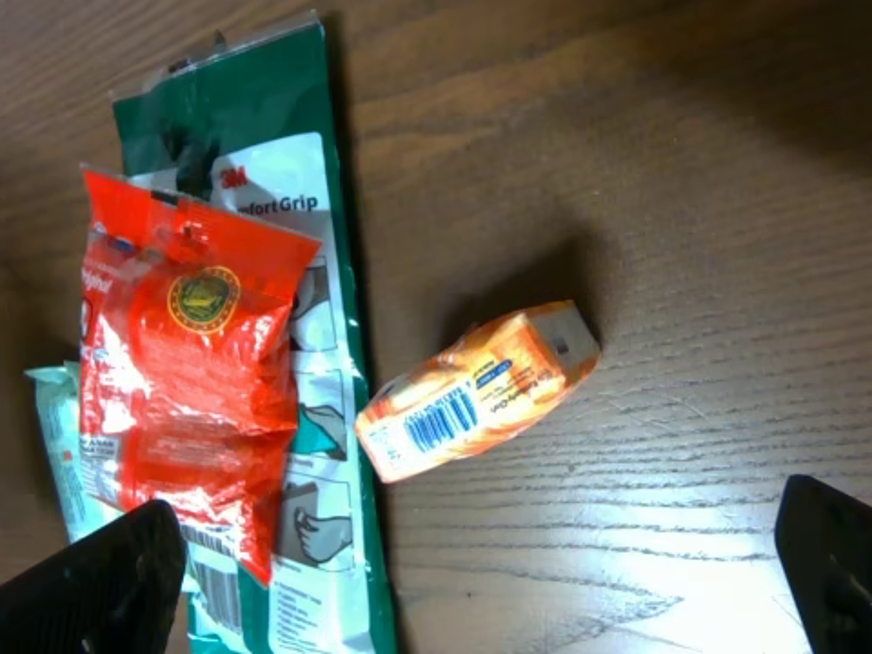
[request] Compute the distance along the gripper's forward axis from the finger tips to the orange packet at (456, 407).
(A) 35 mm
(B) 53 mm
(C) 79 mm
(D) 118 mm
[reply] C
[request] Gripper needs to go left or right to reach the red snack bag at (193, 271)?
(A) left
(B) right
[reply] A
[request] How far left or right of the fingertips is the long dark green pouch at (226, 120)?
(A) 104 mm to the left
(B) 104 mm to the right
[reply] A
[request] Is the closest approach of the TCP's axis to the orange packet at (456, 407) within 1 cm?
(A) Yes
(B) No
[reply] B
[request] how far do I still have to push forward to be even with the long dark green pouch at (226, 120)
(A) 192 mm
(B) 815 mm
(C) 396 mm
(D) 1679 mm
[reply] A
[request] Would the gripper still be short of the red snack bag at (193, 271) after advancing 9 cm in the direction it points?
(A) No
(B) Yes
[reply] B
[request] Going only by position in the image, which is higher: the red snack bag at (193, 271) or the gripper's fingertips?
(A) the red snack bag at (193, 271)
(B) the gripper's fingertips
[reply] A
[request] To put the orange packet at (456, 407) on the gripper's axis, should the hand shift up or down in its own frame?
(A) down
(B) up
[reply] A
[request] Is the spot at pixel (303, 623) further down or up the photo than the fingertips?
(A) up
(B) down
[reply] B
